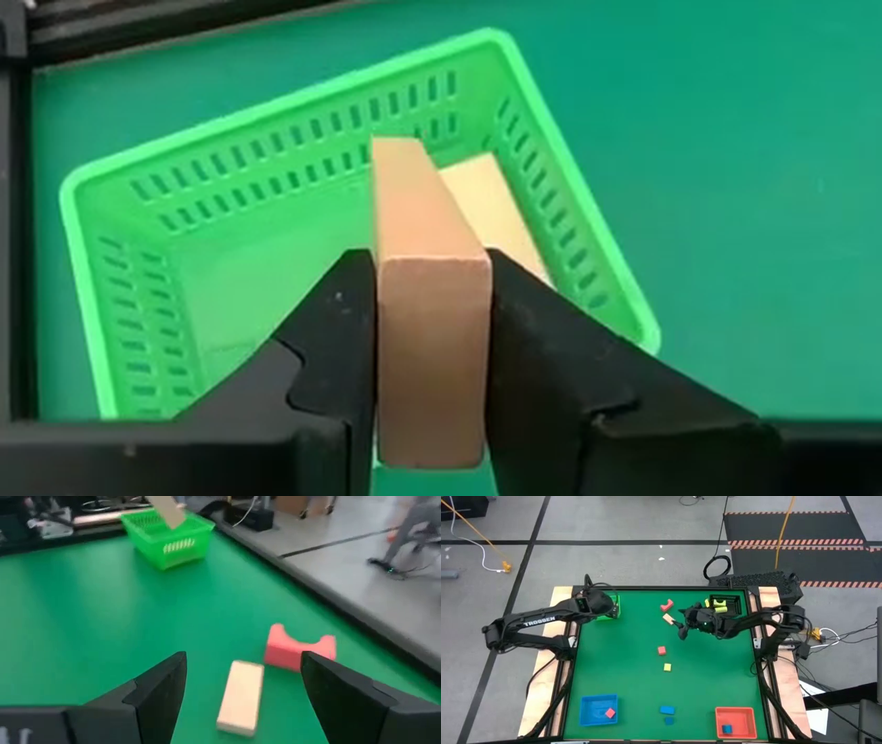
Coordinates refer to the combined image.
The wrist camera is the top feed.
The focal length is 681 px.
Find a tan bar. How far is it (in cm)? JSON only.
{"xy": [424, 294], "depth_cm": 8.5}
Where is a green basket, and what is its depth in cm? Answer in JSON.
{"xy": [179, 212], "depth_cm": 25.2}
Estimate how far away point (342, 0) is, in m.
0.304
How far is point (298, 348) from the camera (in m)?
0.073
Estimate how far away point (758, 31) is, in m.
0.277
